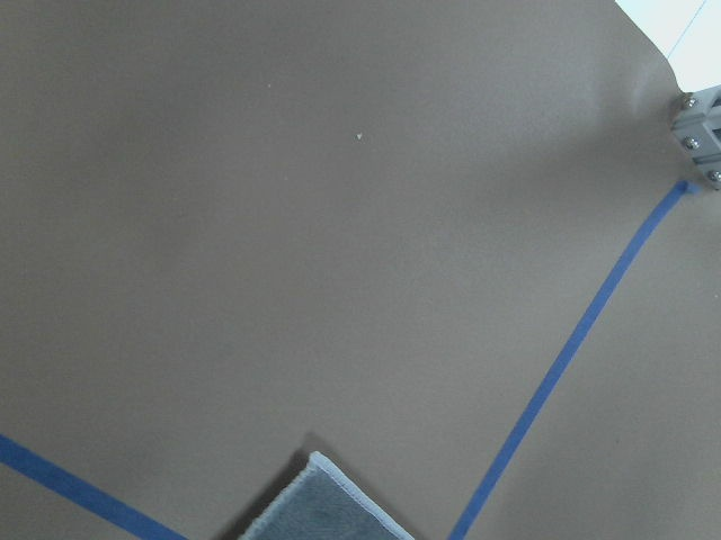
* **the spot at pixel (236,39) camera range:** 10.7 inches
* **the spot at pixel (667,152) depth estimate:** 15.1 inches
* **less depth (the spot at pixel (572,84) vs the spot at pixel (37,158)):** the spot at pixel (37,158)
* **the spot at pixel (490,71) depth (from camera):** 12.9 inches
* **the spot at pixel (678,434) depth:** 16.0 inches
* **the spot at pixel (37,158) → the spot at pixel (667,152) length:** 14.8 inches
